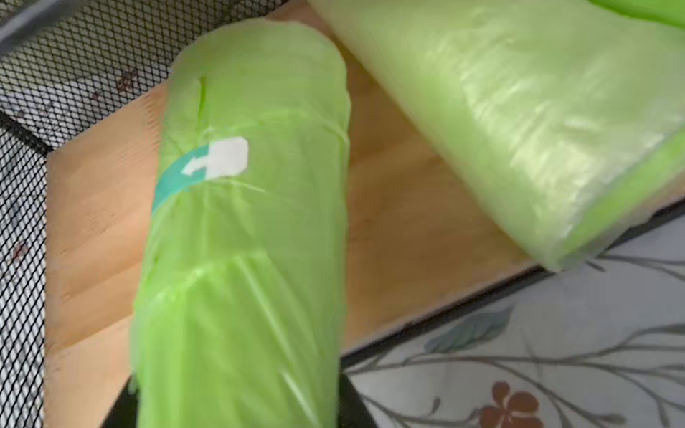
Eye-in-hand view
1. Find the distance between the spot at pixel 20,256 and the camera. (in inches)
I'd estimate 10 inches.
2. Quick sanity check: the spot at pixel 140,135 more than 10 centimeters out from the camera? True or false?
true
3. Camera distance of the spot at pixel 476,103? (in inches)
Close to 5 inches.
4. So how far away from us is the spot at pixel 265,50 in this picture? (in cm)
It's about 13 centimeters away.
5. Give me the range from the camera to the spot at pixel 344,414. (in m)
Looks like 0.09 meters.
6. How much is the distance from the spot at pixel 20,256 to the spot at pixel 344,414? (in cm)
~24 centimeters
